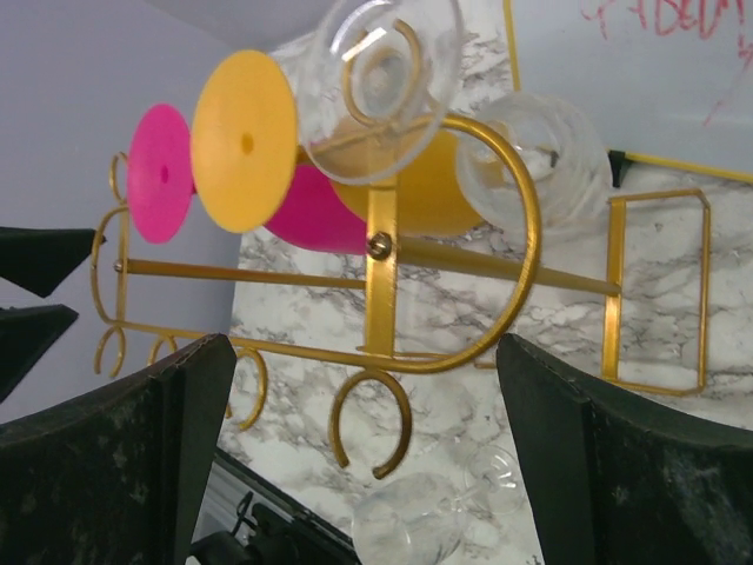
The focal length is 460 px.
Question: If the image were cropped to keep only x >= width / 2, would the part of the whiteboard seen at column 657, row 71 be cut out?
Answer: no

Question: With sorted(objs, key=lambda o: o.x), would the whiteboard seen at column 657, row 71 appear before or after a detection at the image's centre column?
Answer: after

